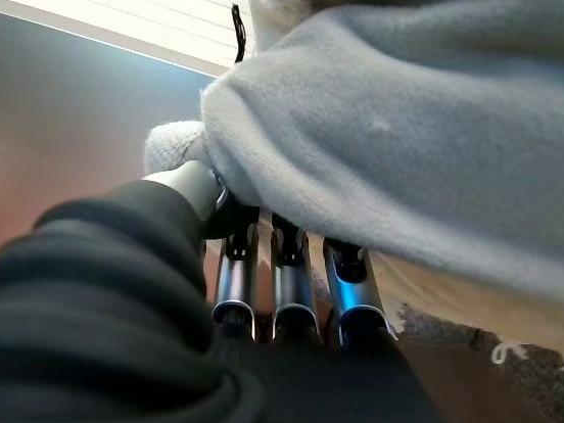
depth check: the surface at (38, 153) beyond the surface at (508, 82)?
Answer:
yes
Range to the surface at (308, 45) (m)?
Answer:
0.087 metres
Which is nearest the camera out of the surface at (28, 92) and the surface at (363, 181)?
Answer:
the surface at (363, 181)
The surface at (409, 239) is how far from the surface at (38, 153) (m)?
Answer:
1.110 metres
Report the depth value at the surface at (80, 76). [m]
Answer:
0.821 metres
Please report the distance between the lens and the surface at (409, 239). [m]
Answer:
0.083 metres
